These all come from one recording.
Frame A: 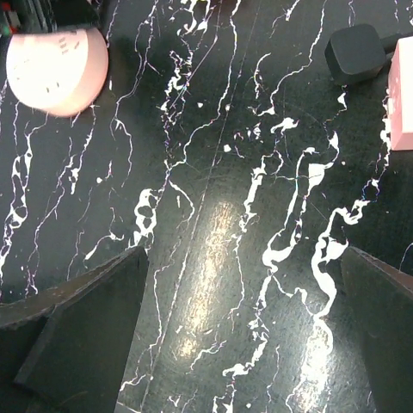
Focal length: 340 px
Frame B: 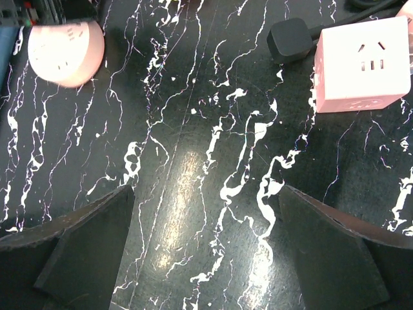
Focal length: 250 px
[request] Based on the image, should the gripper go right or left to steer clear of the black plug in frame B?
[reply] Left.
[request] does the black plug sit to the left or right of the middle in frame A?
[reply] Right.
